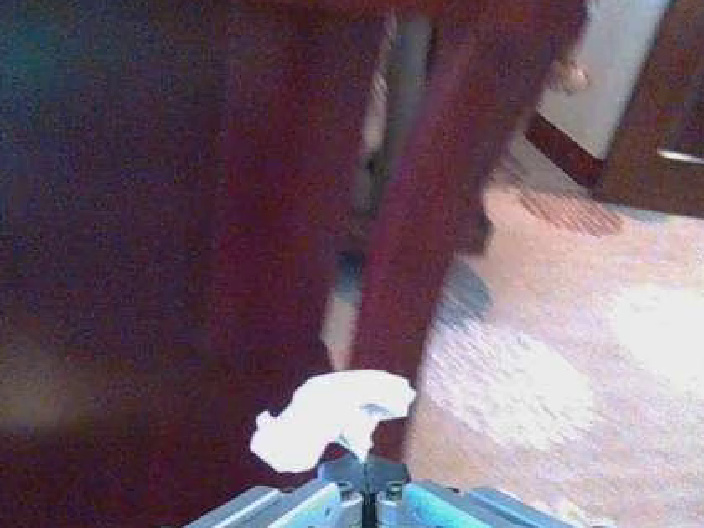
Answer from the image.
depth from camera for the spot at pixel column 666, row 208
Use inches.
77.0 inches.
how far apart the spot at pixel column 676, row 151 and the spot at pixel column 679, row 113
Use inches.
4.2 inches.
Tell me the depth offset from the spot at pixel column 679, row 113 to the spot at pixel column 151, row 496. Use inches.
-44.9 inches.
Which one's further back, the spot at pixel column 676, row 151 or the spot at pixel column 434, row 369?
The spot at pixel column 676, row 151.
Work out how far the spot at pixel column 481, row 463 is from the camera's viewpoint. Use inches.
37.3 inches.
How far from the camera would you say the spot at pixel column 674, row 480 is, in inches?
39.5 inches.
